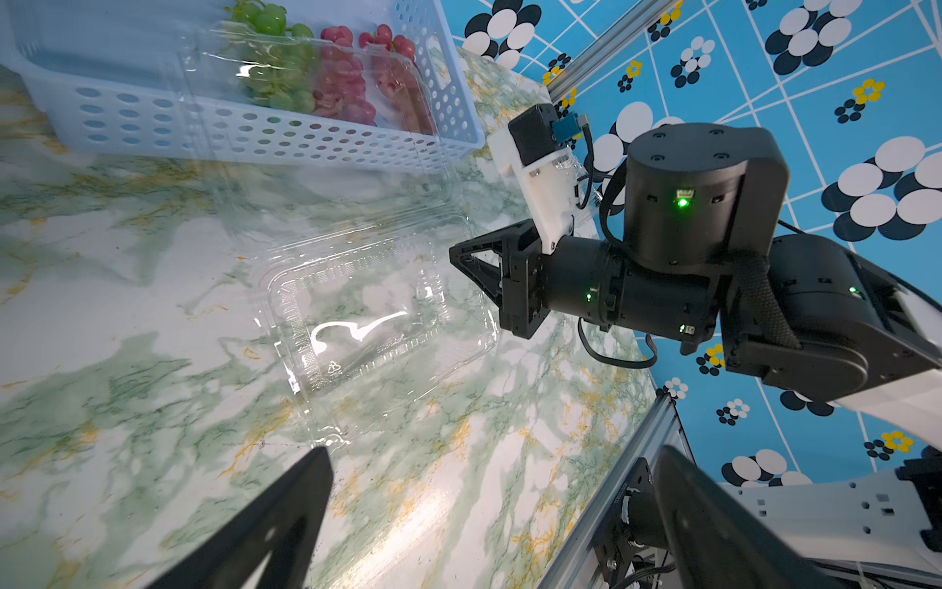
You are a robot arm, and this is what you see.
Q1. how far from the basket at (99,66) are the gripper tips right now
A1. 36.8 cm

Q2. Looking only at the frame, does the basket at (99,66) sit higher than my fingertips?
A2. yes

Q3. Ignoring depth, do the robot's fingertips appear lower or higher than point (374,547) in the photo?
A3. higher

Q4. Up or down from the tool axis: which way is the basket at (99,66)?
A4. up

